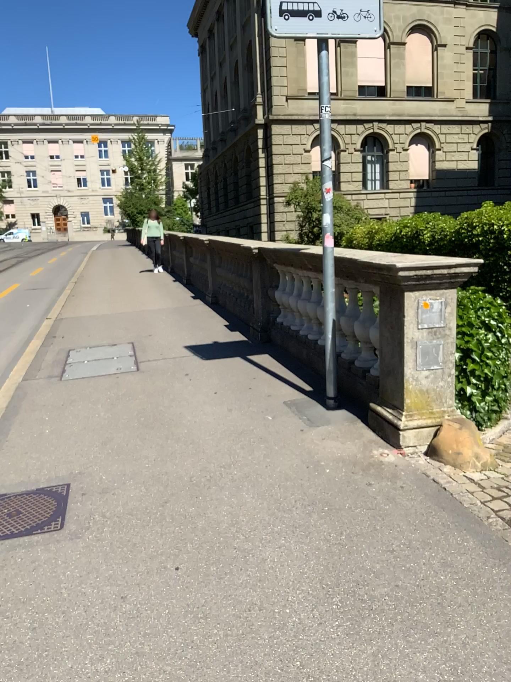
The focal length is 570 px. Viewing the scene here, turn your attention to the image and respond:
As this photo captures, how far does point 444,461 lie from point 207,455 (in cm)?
134

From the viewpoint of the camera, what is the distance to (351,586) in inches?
84.3

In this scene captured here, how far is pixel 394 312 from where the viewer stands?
3.54m

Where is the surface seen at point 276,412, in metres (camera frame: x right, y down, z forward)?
(0.14, 0.52, 4.04)

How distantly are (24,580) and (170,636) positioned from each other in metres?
0.74

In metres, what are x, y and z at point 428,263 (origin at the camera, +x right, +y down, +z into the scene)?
(0.97, -0.42, 3.21)

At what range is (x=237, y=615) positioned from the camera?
2.02m

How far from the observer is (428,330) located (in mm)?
3285

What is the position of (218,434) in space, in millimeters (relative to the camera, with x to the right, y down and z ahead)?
(-247, 612, 3684)

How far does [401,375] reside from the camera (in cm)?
329

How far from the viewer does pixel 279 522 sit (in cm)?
261

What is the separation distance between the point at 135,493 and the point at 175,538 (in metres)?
0.51

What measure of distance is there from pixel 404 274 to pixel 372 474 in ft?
3.64

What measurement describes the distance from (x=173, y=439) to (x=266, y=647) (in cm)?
188

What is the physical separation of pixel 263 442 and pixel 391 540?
1.24 metres

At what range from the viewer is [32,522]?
2.72 m

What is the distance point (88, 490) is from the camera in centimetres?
301

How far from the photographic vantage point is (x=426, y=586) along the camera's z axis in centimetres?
212

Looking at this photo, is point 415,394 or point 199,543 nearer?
point 199,543
